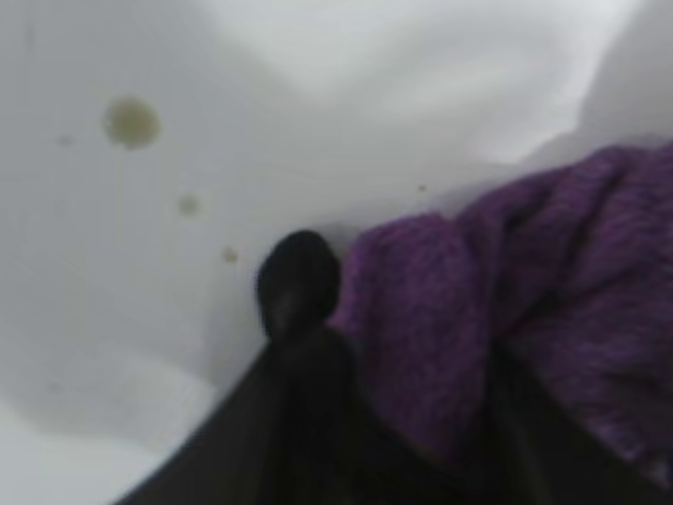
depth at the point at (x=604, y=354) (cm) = 10.6
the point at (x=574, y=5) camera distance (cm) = 11.0
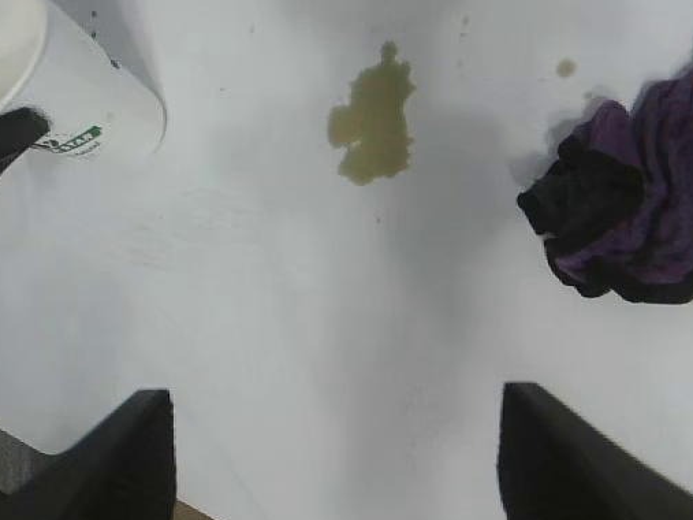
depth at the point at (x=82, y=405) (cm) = 51.0
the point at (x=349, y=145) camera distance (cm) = 38.4
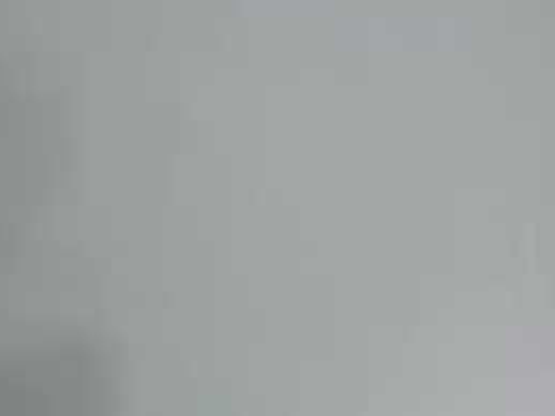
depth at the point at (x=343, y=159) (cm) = 35.3
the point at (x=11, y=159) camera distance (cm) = 31.8
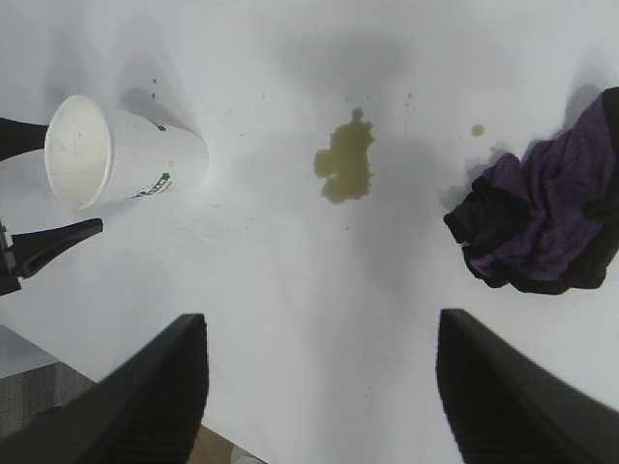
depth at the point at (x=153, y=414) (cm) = 8.6
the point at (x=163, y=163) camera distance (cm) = 39.6
